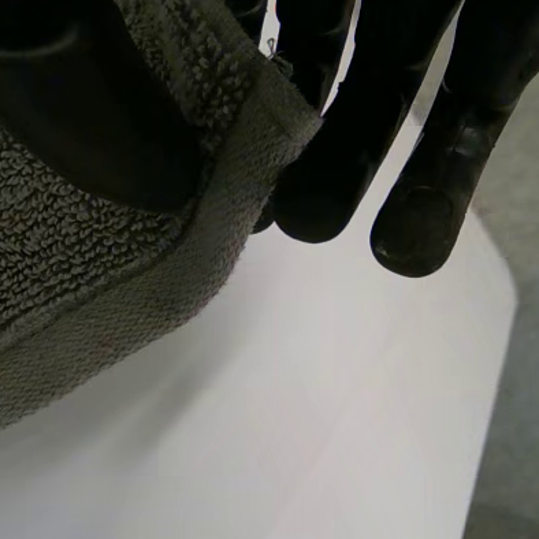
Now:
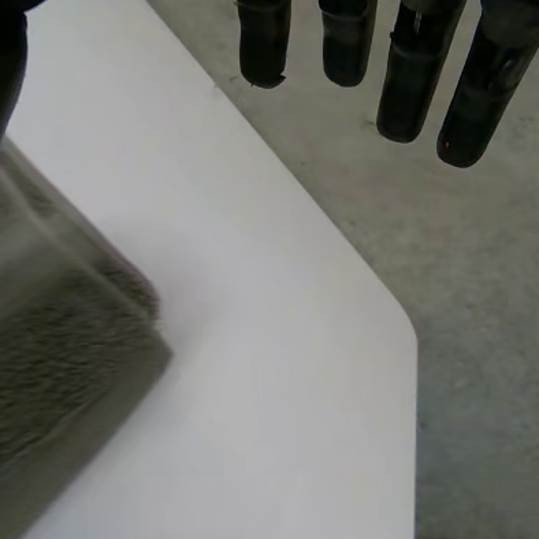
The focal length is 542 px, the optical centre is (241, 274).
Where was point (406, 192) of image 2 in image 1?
[534, 141]
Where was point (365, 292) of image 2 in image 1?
[469, 242]
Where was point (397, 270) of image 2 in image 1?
[508, 225]
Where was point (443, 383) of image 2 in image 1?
[538, 354]
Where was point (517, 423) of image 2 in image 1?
out of view
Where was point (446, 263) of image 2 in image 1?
out of view
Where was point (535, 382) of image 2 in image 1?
out of view
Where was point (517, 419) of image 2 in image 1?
out of view
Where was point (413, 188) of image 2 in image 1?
out of view
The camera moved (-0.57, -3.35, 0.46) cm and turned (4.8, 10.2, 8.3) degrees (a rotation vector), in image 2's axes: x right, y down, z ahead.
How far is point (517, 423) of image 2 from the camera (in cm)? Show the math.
Match in image 1: out of view, so can't triangulate
Depth ≈ 71.0 cm
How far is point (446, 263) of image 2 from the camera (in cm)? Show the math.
Match in image 1: out of view, so can't triangulate
Depth ≈ 65.5 cm
